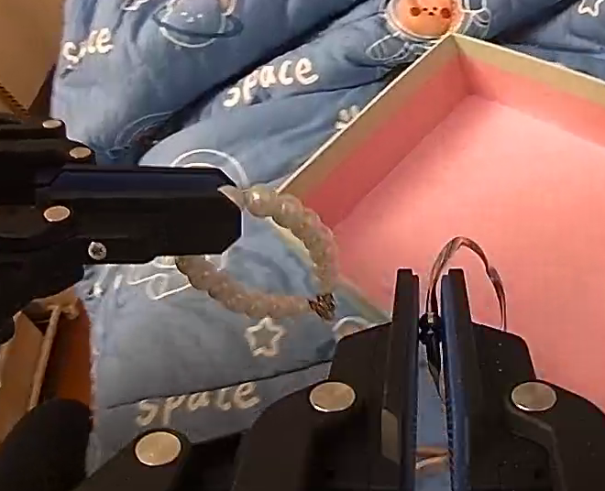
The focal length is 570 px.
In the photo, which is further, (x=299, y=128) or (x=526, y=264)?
(x=299, y=128)

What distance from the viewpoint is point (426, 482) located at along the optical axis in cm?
22.0

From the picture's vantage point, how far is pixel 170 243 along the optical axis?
0.492 ft

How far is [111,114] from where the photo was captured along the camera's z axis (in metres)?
0.401

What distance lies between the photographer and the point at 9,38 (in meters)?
2.191

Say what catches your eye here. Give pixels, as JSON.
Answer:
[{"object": "thin silver ring-shaped bangle", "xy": [473, 268]}]

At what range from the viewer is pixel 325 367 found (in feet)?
0.907

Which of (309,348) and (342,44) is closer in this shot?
(309,348)

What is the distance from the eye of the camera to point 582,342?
22.1 centimetres

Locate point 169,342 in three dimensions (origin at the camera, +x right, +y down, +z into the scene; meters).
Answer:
(-0.078, 0.057, 0.319)

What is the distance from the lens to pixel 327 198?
30.5 centimetres

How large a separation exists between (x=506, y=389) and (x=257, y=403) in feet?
0.684

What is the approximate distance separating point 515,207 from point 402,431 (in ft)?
0.721

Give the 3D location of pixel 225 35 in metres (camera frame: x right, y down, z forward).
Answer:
(-0.057, -0.141, 0.368)

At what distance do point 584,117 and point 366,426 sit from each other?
241 mm

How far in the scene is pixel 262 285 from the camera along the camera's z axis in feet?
1.030
